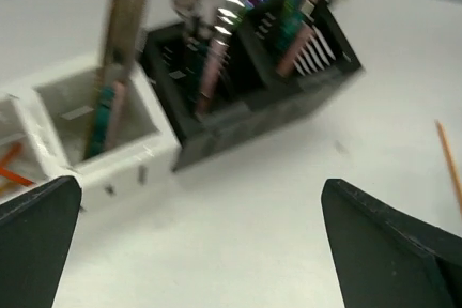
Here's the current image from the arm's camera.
<question>how far left-right is the black perforated caddy at (x=231, y=116) relative to the hand</question>
<answer>right: 0.7 inches</answer>
<question>Report the depth value at the black perforated caddy at (x=231, y=116).</question>
<answer>13.9 inches</answer>
